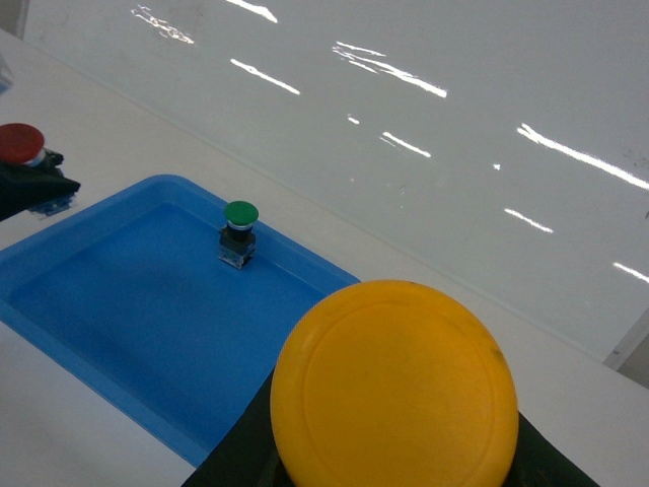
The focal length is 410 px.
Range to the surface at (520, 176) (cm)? The surface at (520, 176) sits 53.3 cm from the camera.
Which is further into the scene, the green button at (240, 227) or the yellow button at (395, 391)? Comparing the yellow button at (395, 391) and the green button at (240, 227), the more distant object is the green button.
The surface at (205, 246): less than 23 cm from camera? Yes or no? no
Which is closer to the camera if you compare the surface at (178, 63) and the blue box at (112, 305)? In this photo, of the surface at (178, 63) and the blue box at (112, 305), the one closer to the camera is the blue box at (112, 305).
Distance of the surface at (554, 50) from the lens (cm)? In this image, the depth of the surface at (554, 50) is roughly 48.4 cm.
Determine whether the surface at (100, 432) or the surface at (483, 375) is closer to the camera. Measured from the camera, the closer of the surface at (100, 432) and the surface at (483, 375) is the surface at (483, 375).
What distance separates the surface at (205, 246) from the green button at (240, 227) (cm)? The green button at (240, 227) lies at a distance from the surface at (205, 246) of about 7.9 cm.
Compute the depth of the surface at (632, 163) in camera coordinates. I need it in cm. Measured from the camera, the surface at (632, 163) is 49.0 cm away.
